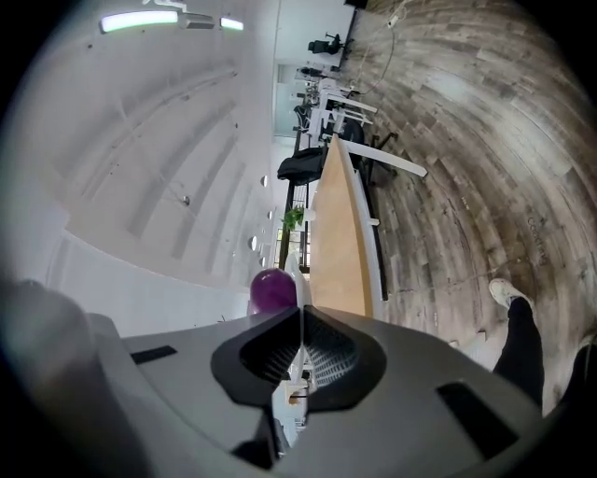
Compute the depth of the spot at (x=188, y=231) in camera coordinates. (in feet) 10.2
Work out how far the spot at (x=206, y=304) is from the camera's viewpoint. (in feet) 12.5
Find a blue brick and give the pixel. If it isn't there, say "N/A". N/A
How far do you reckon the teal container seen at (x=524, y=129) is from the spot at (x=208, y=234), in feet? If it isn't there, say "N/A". N/A
